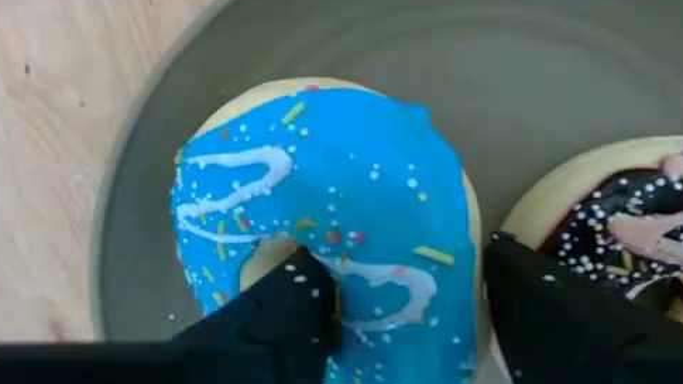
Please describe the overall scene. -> Two decorated donuts rest on a grey plate set on a light wooden surface. One has bright blue icing with white squiggles and sprinkles, while the other, partly out of view, has dark icing with pale pink decoration and white dots. Black gripper fingers extend into the lower part of the view, close to the donuts.
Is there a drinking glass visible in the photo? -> No, there is not.
What's the length of the vector from the grey plate at (590, 13) to the blue-iced donut at (335, 247) (cm)? -> 9.5 centimeters
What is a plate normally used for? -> Holding or serving food.
What's the z-distance of the spot at pixel (378, 229) from the camera (cm)? -> 8.5 centimeters
